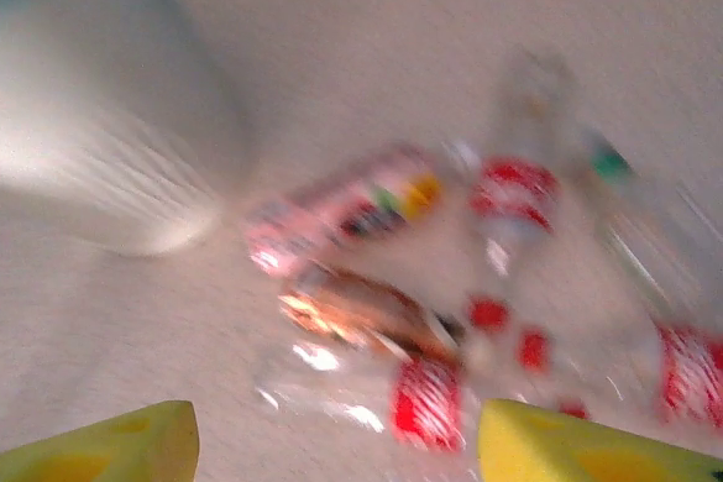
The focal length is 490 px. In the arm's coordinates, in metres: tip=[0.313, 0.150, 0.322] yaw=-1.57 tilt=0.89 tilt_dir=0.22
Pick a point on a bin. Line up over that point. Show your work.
Bin: pixel (68, 129)
Spot straight below the gripper: (439, 442)
Offset right in the image ≈ -0.210 m
Offset up in the image ≈ 0.191 m
Image right, in the arm's axes = (cos(yaw), sin(yaw)) = (cos(-1.57), sin(-1.57)) = (0.001, -1.000)
Image up, in the arm's axes = (-sin(yaw), cos(yaw)) = (1.000, 0.001)
Move = offset right × image right + offset up × image up = -0.210 × (0.001, -1.000) + 0.191 × (1.000, 0.001) = (0.191, 0.210) m
New position = tip + move = (0.313, 0.150) + (0.191, 0.210) = (0.504, 0.360) m
Distance to move = √(0.191² + 0.210²) = 0.284 m
Lined up already (within 0.02 m)? 0.284 ≥ 0.02, so no
